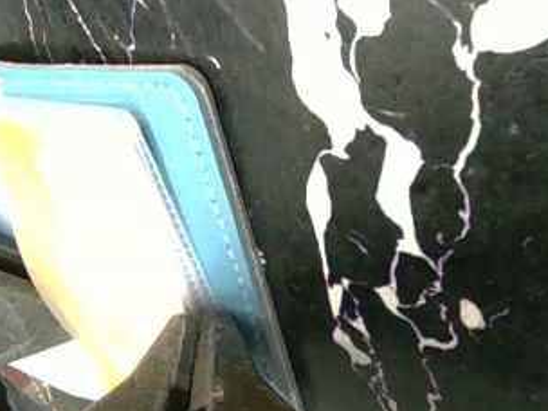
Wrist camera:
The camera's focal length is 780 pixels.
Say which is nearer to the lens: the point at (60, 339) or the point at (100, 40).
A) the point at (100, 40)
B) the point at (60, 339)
A

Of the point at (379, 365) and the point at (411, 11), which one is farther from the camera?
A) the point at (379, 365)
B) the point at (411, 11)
A

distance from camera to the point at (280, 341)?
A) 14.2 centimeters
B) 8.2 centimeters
A

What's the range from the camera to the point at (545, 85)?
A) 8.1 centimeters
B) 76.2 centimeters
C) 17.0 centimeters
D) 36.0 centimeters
A

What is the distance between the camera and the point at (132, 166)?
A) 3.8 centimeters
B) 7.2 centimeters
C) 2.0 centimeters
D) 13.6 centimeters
D

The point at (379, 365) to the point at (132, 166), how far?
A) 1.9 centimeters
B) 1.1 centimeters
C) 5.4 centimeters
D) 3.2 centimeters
C

